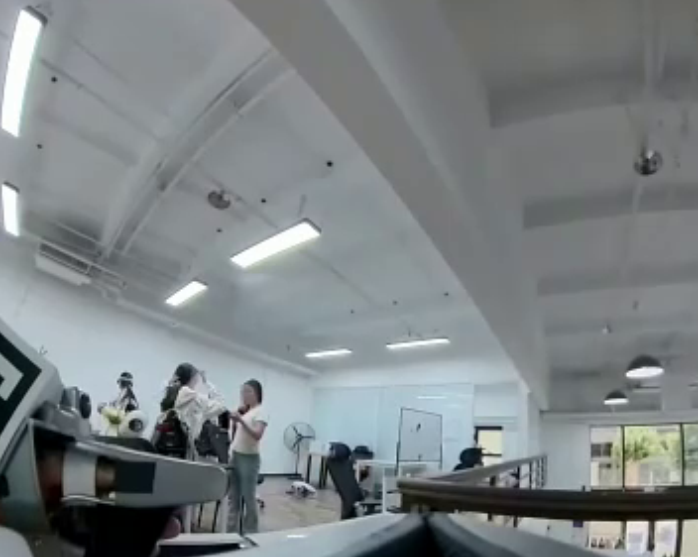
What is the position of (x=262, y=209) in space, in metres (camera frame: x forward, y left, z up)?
(3.950, 1.082, 0.881)

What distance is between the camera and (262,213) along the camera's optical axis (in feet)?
13.112

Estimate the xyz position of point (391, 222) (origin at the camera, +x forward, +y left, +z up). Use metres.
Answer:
(3.760, -0.504, 0.690)

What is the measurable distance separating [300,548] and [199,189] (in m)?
4.300

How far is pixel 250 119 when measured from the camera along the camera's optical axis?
2.963 meters

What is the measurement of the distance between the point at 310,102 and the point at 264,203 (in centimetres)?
144.4

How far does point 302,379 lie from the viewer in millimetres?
6868

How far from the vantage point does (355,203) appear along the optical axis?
364.4cm

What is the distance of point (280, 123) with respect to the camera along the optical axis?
297.4 cm

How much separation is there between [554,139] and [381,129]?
7.199 ft

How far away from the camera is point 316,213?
386.2 cm

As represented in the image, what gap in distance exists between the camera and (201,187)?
12.257ft

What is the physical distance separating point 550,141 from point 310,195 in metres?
2.572

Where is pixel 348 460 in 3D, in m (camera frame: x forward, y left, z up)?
(2.545, 0.080, -1.723)

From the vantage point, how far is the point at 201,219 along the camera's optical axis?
420.7 cm

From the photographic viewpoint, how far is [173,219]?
424.8cm
